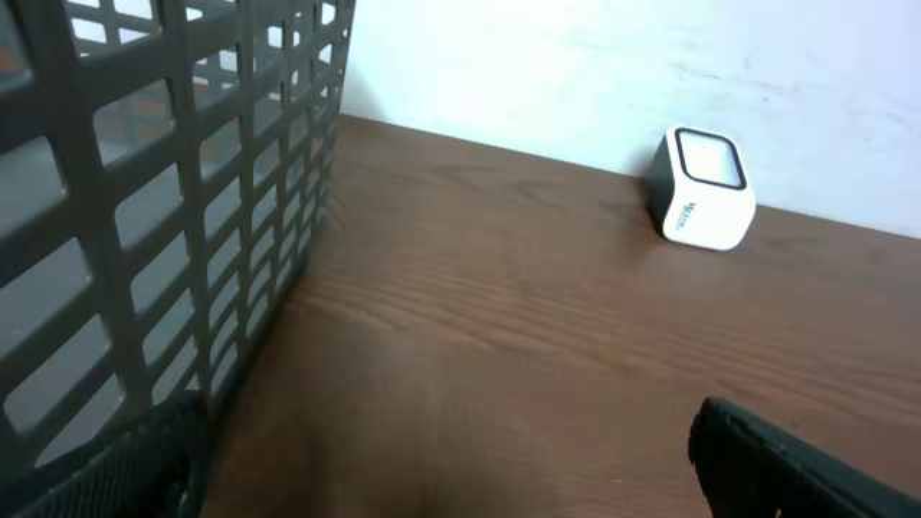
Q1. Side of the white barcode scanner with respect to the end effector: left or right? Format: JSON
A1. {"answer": "right"}

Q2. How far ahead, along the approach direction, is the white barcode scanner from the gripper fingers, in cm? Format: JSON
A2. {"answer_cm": 37.1}

